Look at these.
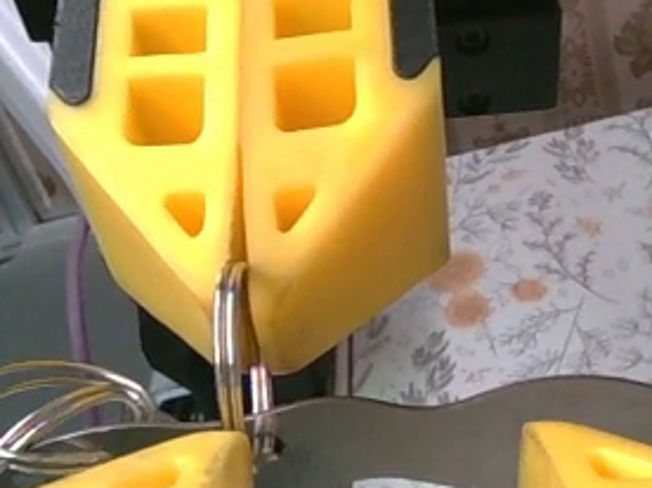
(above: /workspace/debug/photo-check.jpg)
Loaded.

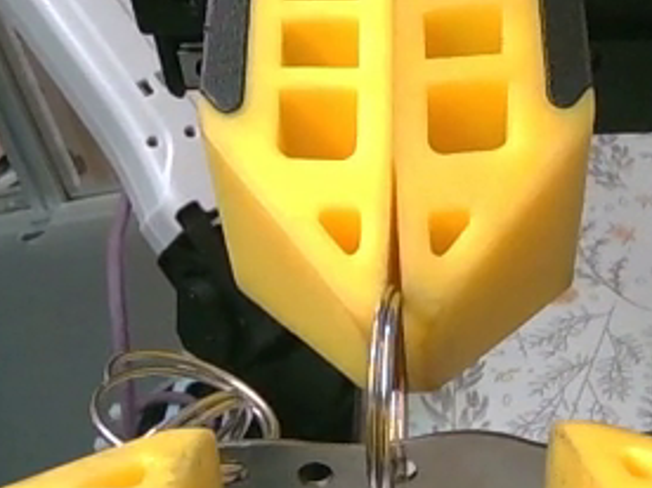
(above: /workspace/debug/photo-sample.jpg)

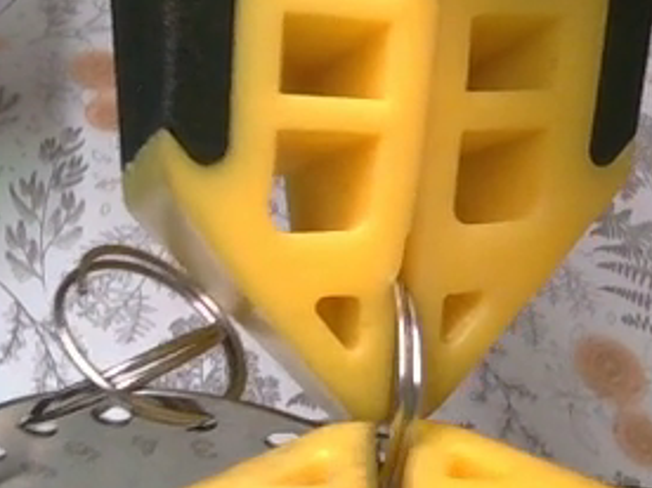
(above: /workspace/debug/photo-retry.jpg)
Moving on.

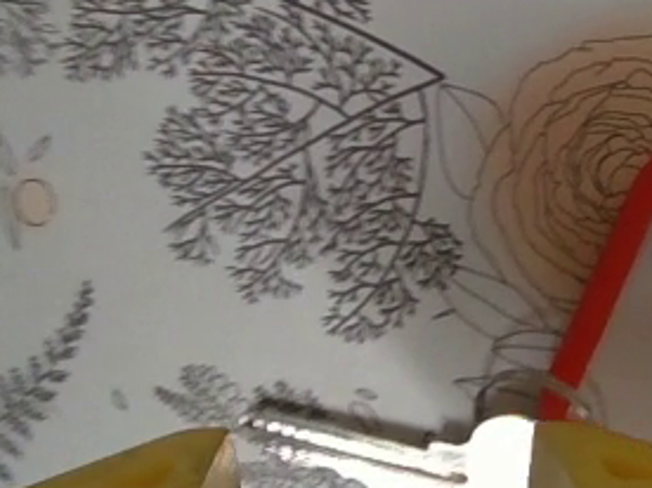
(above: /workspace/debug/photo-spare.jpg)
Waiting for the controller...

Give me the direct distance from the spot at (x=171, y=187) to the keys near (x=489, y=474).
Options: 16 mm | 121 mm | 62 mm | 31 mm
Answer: 62 mm
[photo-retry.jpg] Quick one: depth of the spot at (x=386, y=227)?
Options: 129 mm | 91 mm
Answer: 91 mm
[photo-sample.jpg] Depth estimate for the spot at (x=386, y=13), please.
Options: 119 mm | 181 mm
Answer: 119 mm
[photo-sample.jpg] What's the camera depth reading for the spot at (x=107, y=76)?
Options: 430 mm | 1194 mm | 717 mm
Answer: 430 mm
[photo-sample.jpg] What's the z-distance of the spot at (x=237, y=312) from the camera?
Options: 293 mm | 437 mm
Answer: 437 mm
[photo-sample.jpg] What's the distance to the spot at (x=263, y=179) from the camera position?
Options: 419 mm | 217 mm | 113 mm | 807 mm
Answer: 113 mm
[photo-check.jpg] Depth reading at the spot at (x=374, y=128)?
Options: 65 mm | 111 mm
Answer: 111 mm
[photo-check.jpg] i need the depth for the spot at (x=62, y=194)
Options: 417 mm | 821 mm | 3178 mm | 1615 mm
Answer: 821 mm
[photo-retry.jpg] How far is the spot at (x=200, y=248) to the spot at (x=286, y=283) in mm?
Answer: 9 mm
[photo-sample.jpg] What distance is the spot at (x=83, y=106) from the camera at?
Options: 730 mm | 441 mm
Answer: 441 mm
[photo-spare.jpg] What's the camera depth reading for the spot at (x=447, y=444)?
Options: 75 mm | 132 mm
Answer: 132 mm
